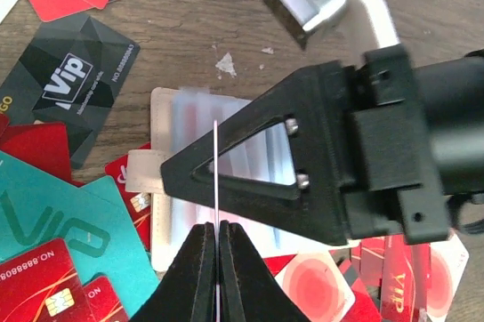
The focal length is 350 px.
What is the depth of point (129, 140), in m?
0.201
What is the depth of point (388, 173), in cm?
11.0
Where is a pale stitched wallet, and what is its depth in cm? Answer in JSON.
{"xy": [143, 167], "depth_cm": 19.3}
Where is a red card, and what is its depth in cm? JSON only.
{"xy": [106, 305], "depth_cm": 17.1}
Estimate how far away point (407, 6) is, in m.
0.385
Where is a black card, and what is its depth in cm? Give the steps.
Pixel: (66, 78)
Endpoints: (24, 52), (110, 109)
Span in the image = √((110 − 24)² + (109 − 52)²) = 103 px
Real span ≈ 5.4 cm
Distance from the camera = focal length × real span / span in the image = 350 × 5.4 / 103 = 18.3 cm
